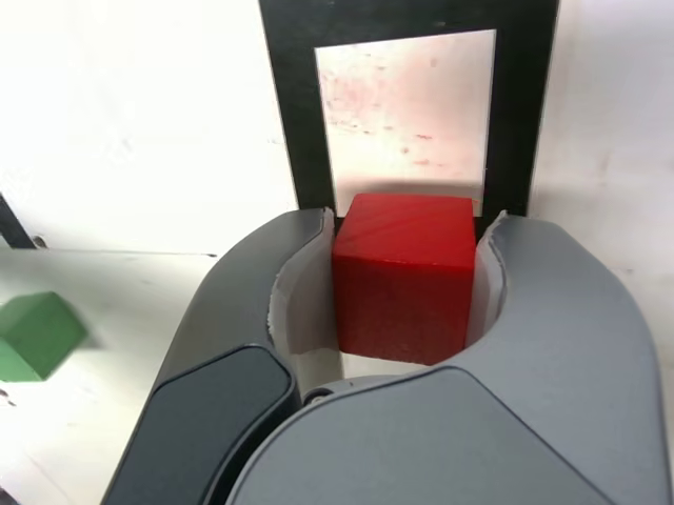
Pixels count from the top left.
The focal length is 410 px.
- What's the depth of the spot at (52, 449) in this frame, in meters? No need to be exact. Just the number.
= 0.42
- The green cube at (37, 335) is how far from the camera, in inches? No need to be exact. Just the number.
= 10
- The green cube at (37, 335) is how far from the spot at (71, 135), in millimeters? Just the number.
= 135
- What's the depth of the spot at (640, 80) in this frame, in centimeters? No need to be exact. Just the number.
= 13
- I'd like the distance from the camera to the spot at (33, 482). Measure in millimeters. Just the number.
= 481
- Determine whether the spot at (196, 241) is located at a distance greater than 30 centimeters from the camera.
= No.
